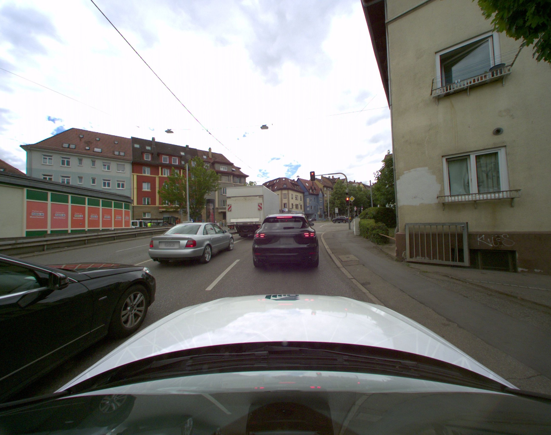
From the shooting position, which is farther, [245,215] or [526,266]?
[245,215]

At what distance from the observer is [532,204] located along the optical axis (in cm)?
481

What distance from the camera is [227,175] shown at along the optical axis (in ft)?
181

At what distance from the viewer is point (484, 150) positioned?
532cm

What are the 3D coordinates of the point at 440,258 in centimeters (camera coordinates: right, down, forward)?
(444, 116, 568)

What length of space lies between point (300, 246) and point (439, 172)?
4.42 m

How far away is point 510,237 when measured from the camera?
4.95 m

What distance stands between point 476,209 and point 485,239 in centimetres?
78

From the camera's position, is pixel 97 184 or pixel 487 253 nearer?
pixel 487 253

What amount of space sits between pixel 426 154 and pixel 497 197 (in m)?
1.96

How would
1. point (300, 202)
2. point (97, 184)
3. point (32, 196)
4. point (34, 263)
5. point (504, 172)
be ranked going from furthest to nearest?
point (300, 202) → point (97, 184) → point (32, 196) → point (504, 172) → point (34, 263)

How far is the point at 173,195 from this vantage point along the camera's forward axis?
91.6ft

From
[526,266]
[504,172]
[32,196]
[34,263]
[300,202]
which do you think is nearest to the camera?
[34,263]

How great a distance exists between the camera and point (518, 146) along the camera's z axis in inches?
195

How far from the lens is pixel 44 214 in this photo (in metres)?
11.8

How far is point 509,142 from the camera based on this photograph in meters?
5.04

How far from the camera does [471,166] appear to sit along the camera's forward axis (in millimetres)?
5463

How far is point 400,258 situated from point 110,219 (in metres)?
20.1

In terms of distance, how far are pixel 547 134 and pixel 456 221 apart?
2534mm

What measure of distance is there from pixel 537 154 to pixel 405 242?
3.41 metres

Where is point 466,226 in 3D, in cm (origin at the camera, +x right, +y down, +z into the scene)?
(495, 28, 546)

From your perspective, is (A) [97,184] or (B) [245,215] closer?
(B) [245,215]

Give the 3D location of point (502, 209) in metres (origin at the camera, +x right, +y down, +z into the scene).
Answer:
(5.51, -0.17, 5.09)
